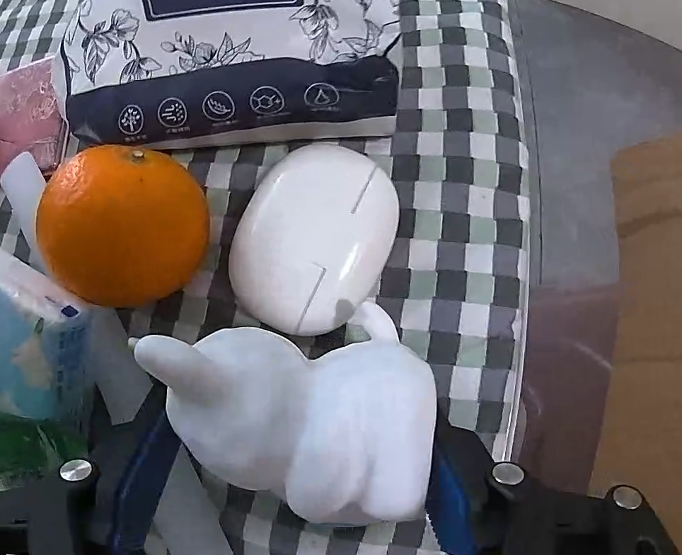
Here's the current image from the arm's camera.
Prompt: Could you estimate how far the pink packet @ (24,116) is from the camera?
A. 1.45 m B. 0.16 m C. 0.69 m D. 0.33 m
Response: B. 0.16 m

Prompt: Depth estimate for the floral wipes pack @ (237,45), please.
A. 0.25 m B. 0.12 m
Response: B. 0.12 m

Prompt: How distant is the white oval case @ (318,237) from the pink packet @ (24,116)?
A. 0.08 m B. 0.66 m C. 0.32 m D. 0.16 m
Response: D. 0.16 m

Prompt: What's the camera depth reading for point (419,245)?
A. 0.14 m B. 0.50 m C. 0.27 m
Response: A. 0.14 m

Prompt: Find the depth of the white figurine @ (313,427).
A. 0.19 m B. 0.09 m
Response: B. 0.09 m

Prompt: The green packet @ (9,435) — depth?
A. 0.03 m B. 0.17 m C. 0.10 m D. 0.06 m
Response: C. 0.10 m

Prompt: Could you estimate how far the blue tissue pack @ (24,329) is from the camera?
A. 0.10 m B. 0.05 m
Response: A. 0.10 m

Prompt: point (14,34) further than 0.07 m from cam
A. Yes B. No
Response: A. Yes

